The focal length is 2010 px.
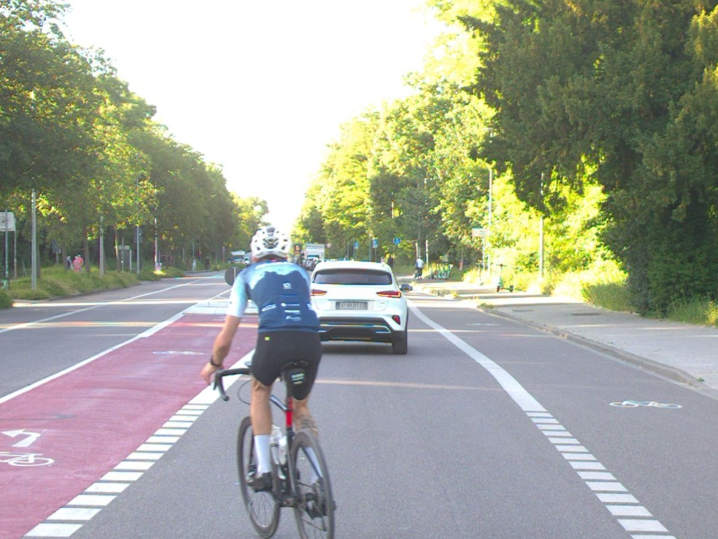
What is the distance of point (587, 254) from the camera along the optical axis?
77240 millimetres

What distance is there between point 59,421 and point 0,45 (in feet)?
140

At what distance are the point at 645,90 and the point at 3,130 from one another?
23.9 metres

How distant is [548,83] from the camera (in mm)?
46297

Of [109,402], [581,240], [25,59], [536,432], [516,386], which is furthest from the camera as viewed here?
[581,240]

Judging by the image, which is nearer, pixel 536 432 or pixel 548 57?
pixel 536 432

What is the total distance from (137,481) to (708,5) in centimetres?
3419

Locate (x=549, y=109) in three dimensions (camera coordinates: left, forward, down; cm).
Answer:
(-450, 4756, -375)

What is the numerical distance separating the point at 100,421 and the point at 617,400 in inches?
267

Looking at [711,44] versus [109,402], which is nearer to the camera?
[109,402]

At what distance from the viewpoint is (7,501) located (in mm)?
12560

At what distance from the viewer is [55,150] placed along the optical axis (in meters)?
61.4

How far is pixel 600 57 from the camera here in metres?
46.3

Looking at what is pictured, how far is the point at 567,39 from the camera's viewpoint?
46.6 metres

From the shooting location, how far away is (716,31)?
1728 inches

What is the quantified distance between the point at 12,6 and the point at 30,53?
2.32m

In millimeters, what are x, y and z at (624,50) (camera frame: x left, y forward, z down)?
(-5887, 44576, -4813)

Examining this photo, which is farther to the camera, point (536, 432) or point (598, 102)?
point (598, 102)

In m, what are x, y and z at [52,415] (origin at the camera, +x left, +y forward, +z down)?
(2.83, 18.67, 1.33)

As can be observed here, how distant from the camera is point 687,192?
43.9 meters

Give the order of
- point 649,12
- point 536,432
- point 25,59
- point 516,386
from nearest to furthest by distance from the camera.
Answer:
point 536,432
point 516,386
point 649,12
point 25,59

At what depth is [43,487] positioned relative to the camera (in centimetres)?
1324

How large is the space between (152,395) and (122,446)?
218 inches
